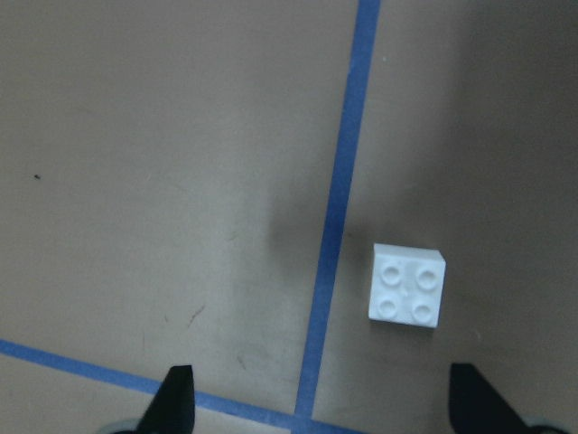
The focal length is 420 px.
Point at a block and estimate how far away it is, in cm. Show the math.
Pixel: (406, 285)
Opposite edges: (402, 324), (410, 248)
Apparent size = sqrt((410 - 402)^2 + (324 - 248)^2) = 76 px
Actual size: about 3.7 cm
Distance from the camera = focal length * actual size / apparent size = 420 * 3.7 / 76 = 20.4 cm
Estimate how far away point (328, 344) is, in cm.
22.8
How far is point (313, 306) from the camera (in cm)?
22.5
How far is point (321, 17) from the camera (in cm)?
19.7
